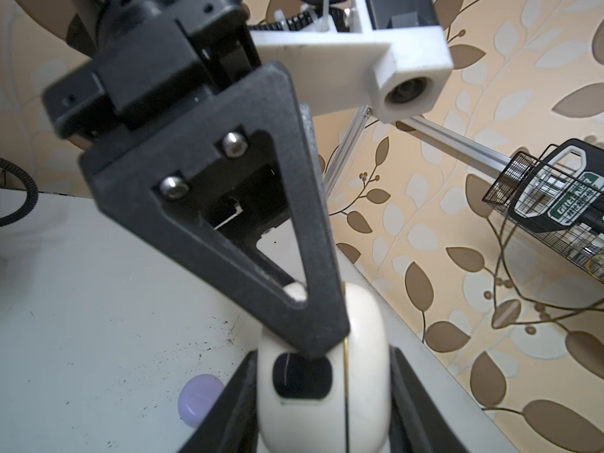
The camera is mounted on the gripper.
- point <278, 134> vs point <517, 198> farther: Point <517, 198>.
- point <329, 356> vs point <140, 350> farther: Point <140, 350>.
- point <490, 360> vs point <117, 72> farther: Point <490, 360>.
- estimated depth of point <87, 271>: 15.3 inches.
